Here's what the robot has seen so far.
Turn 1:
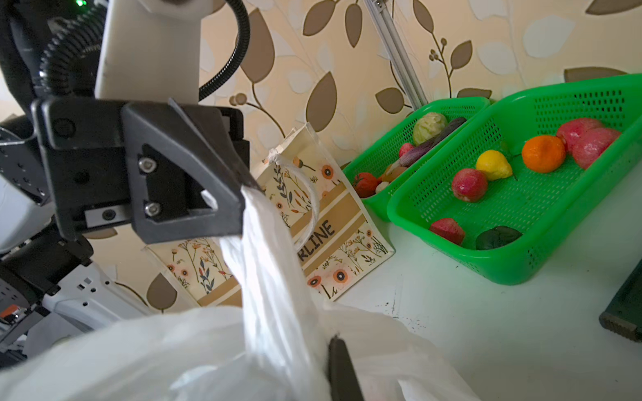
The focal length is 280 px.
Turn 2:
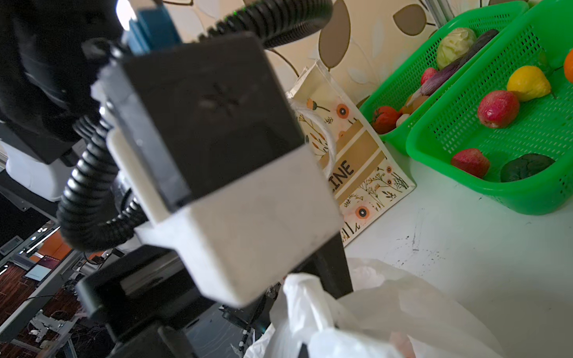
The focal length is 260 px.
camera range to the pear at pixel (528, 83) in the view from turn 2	393 mm
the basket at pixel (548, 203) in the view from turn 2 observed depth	279 mm
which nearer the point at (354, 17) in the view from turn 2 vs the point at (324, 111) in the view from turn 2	the point at (324, 111) in the view from turn 2
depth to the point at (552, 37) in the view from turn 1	449 mm
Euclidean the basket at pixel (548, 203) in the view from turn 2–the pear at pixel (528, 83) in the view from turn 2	226 mm
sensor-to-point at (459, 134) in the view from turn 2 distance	464 mm
